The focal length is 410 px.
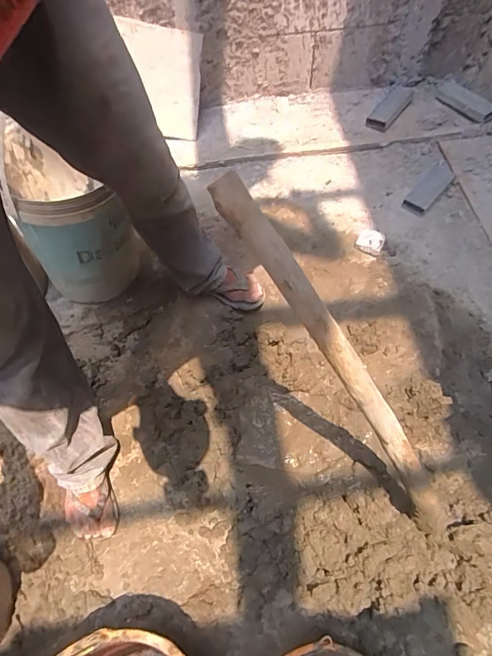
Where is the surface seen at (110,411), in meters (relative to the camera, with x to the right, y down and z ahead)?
(-0.341, 0.215, 1.012)

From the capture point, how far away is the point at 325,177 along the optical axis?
1.403 metres

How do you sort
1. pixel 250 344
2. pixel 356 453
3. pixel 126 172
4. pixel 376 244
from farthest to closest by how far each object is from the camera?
pixel 376 244
pixel 250 344
pixel 356 453
pixel 126 172

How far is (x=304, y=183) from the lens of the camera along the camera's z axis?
4.601ft

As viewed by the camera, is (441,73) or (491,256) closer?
(491,256)

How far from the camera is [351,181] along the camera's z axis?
1.382 m

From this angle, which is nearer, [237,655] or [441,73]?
[237,655]

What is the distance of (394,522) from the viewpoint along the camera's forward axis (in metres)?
0.775

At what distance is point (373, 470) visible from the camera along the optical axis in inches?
31.21

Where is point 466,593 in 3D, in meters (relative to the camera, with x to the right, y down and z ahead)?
(0.436, 0.529, 0.761)

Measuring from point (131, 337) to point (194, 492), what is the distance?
460mm

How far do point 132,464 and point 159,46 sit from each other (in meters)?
1.263

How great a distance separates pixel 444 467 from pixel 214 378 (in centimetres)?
58.0

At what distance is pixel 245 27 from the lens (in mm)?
1381

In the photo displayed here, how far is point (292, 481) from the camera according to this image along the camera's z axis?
794 mm

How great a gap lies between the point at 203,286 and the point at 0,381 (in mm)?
582

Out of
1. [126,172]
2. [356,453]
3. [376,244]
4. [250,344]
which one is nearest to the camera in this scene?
[126,172]

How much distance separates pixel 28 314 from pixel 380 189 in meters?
1.122

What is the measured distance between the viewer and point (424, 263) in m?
1.180

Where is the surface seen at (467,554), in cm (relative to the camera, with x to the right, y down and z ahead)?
(43.5, 44.6, 76.1)

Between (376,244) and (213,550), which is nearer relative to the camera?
(213,550)

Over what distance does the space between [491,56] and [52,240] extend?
1.486 metres

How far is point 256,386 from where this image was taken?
930 mm
